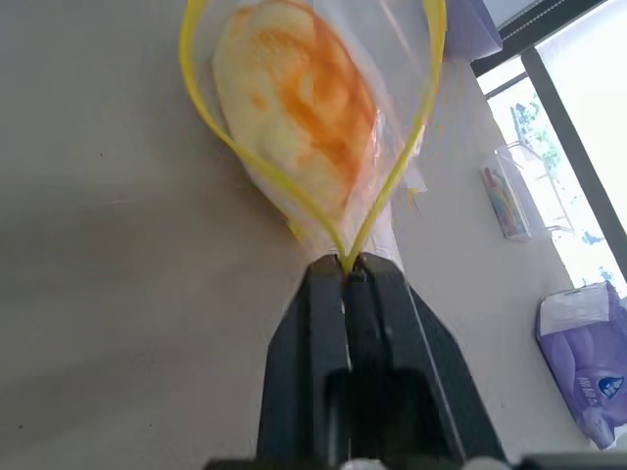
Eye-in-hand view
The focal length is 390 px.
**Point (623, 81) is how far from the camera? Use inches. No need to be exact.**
27 inches

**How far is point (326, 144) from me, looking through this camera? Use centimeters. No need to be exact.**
13 centimeters

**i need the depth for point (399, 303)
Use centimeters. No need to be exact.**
7 centimeters

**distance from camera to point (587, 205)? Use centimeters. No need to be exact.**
71 centimeters

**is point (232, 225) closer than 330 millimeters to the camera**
yes

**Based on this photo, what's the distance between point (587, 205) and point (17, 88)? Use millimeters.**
853 millimeters

